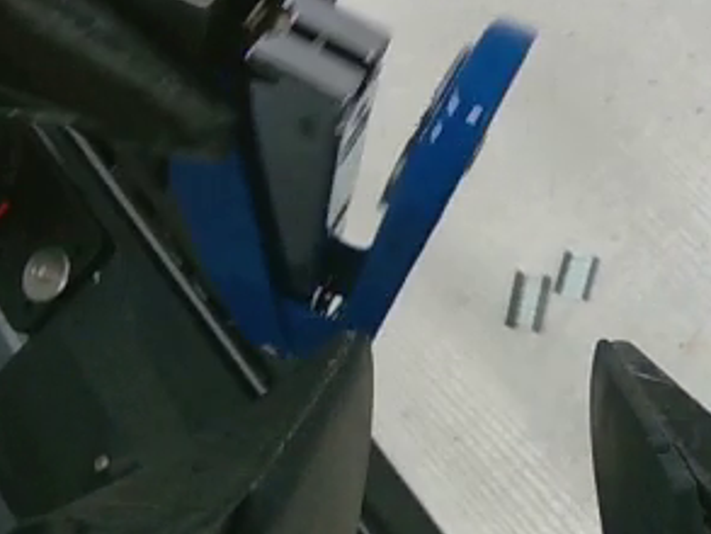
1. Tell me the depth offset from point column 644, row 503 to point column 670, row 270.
Point column 670, row 270 sits 26.7 centimeters further back.
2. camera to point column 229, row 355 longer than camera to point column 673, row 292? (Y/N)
Y
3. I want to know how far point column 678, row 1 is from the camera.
It's roughly 38.9 centimeters from the lens.
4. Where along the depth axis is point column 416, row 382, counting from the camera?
It's roughly 40.9 centimeters from the lens.
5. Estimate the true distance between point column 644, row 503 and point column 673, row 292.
About 28.1 centimeters apart.
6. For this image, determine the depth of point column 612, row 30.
It's 40.1 centimeters away.
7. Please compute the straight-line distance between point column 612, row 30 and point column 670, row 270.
They're about 11.1 centimeters apart.
